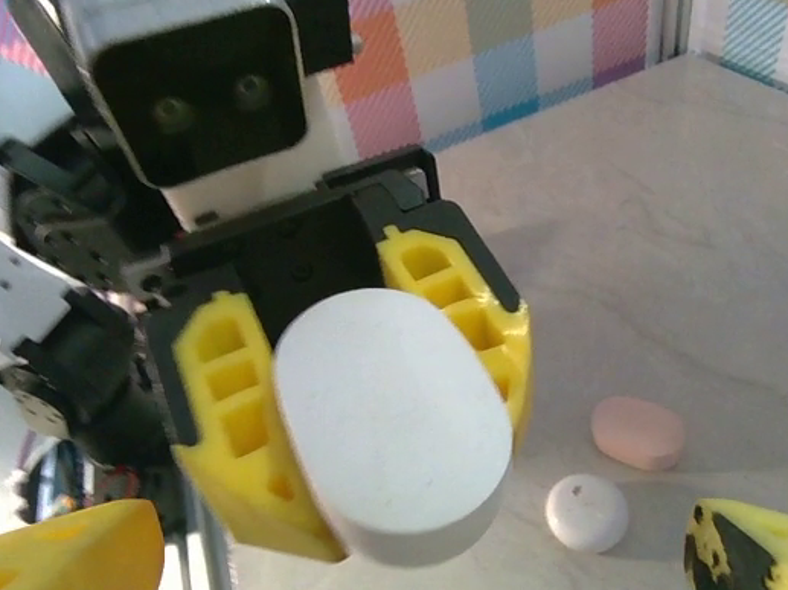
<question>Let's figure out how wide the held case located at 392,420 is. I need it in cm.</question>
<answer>Roughly 4.0 cm.</answer>
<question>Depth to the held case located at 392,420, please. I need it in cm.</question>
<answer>Roughly 11.4 cm from the viewpoint.</answer>
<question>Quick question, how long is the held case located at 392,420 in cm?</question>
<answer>Best guess, 6.0 cm.</answer>
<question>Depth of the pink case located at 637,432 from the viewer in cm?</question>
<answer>Around 39.1 cm.</answer>
